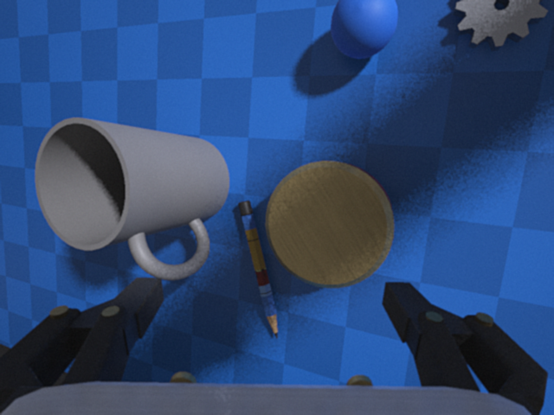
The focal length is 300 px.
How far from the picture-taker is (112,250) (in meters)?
0.310

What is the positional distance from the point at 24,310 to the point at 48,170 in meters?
0.299

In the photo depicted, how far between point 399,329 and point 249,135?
0.185 meters

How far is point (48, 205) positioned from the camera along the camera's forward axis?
7.22 inches

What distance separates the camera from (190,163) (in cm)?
20.6

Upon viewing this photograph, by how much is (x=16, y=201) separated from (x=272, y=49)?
348 mm

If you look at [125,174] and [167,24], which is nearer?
[125,174]

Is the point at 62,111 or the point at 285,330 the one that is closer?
the point at 285,330

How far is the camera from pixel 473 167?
191 millimetres

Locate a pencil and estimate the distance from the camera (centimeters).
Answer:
(259, 264), 24.1 centimeters

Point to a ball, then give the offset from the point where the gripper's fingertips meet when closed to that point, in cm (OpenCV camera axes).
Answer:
[363,26], offset (5.0, -13.5, 5.7)

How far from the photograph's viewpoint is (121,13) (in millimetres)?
272

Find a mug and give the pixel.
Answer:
(154, 188)

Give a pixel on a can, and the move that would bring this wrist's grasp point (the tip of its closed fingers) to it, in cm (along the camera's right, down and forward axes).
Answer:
[330,224], offset (3.5, -2.1, 7.9)

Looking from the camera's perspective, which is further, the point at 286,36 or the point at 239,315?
the point at 239,315

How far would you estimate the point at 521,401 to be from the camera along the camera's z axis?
63 millimetres

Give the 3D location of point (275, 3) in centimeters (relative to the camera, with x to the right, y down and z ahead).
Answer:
(-0.1, -15.2, 22.3)

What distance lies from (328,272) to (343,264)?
0.037ft

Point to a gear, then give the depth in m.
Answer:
(497,21), 0.172 m

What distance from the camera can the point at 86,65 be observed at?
11.55 inches

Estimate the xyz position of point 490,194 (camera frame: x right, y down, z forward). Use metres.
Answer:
(0.135, -0.008, 0.190)

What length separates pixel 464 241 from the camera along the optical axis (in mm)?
198
